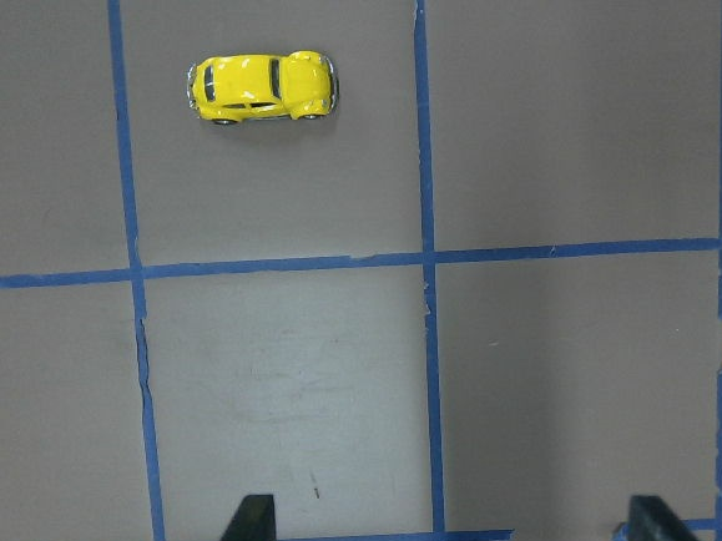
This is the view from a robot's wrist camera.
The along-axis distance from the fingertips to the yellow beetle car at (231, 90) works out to 28 cm.
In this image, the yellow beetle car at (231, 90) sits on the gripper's left.
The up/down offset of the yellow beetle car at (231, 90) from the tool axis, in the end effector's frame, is 18 cm up.
